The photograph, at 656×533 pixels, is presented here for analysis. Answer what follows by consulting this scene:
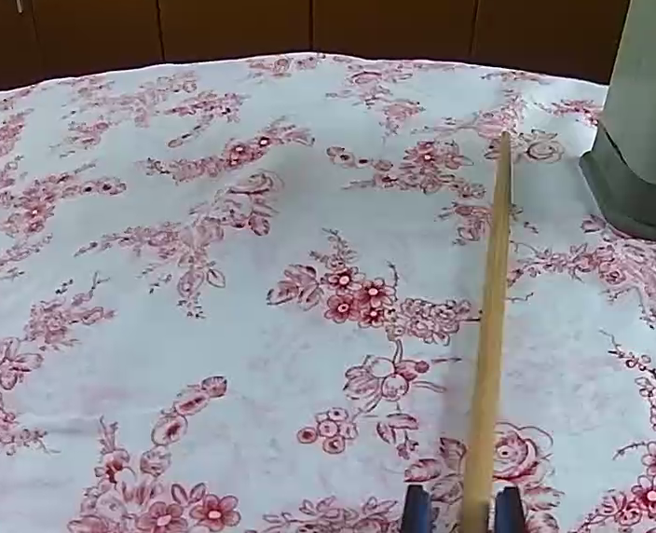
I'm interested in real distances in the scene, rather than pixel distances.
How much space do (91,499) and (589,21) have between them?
1.40 meters

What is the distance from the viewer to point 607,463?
12.5 centimetres

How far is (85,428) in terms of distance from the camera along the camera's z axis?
14.4 centimetres

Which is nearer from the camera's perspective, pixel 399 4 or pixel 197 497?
pixel 197 497

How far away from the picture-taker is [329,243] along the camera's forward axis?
19.5 cm

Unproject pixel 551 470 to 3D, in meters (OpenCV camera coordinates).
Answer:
(0.054, 0.049, 0.126)

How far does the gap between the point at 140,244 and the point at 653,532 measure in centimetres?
18.6

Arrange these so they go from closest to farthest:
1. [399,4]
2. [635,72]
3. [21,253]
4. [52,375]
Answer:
[52,375], [635,72], [21,253], [399,4]

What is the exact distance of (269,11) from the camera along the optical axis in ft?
4.17

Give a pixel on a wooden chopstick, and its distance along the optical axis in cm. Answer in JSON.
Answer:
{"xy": [486, 338], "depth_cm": 15.5}

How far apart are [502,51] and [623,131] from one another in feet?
3.97

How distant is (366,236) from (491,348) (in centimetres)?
6.4

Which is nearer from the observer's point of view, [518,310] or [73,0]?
[518,310]

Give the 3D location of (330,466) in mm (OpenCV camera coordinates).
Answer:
(0, 47, 132)

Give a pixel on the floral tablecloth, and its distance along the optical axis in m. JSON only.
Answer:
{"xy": [90, 338], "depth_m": 0.168}

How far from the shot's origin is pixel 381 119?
0.860 ft

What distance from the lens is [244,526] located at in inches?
4.76

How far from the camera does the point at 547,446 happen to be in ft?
0.43

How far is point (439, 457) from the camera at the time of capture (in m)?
0.13
